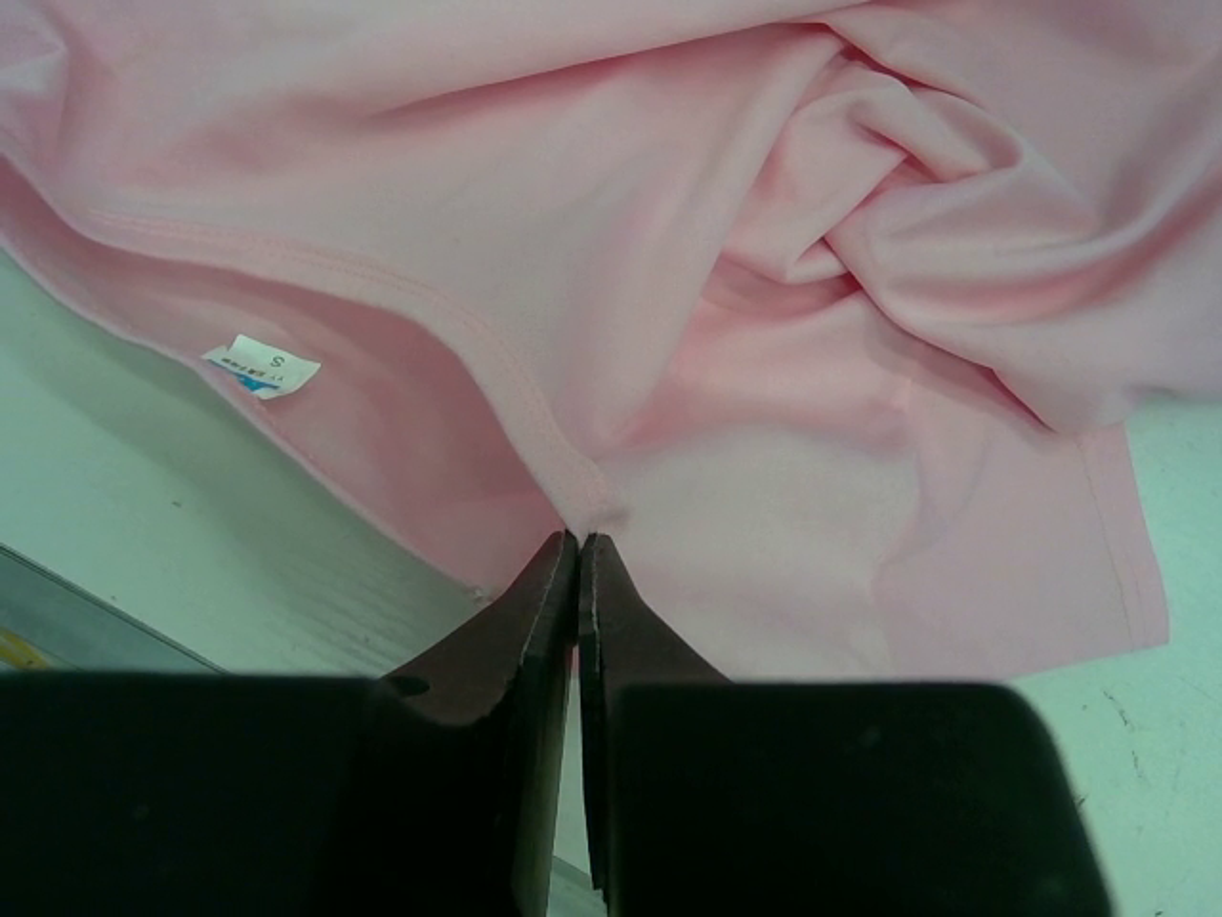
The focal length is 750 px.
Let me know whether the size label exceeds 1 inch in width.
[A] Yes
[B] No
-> [B]
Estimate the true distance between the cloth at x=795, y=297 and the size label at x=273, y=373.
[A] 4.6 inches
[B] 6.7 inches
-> [B]
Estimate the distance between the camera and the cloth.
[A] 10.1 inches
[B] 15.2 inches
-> [A]
